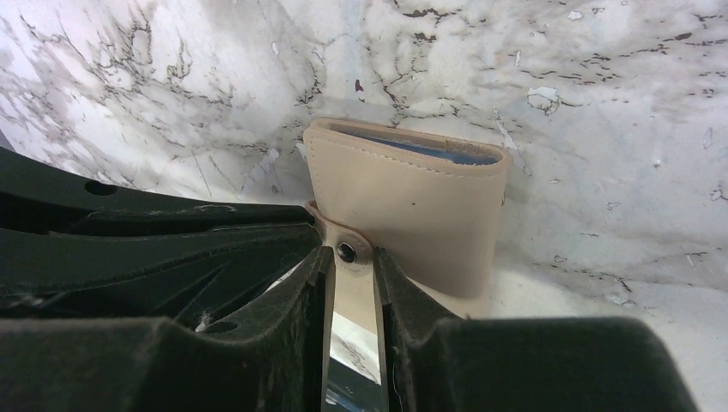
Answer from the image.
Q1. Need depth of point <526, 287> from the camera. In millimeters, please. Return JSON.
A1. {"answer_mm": 142}

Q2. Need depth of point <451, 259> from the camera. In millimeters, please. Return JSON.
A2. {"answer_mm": 130}

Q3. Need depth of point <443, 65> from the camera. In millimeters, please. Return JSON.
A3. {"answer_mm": 113}

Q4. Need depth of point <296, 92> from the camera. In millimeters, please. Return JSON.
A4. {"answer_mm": 151}

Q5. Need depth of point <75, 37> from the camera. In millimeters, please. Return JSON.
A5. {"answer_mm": 222}

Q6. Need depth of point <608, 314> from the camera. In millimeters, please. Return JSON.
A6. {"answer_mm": 129}

